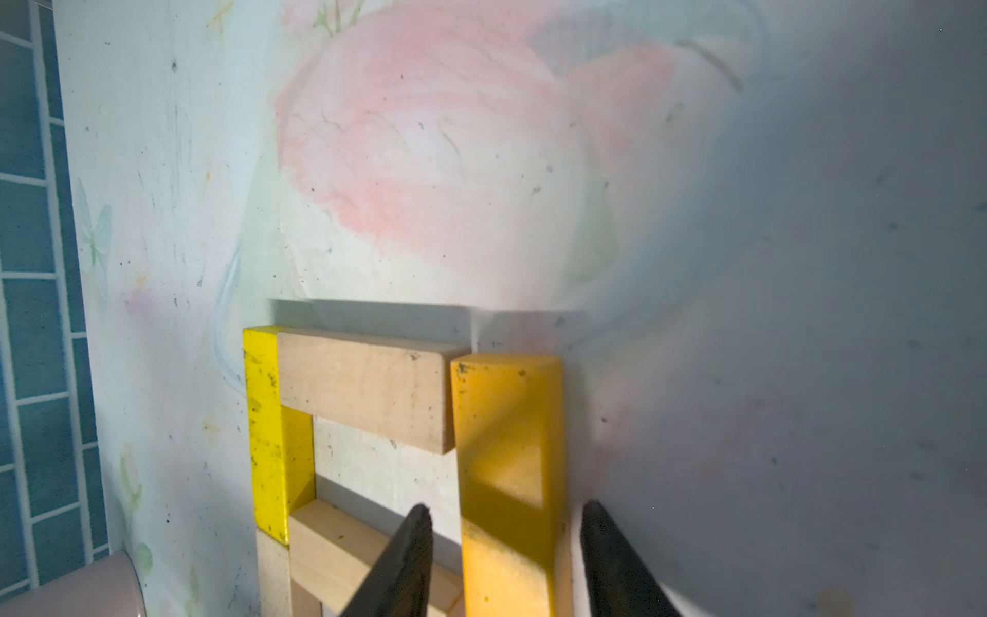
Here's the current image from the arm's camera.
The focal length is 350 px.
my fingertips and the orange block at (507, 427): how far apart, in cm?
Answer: 2.6
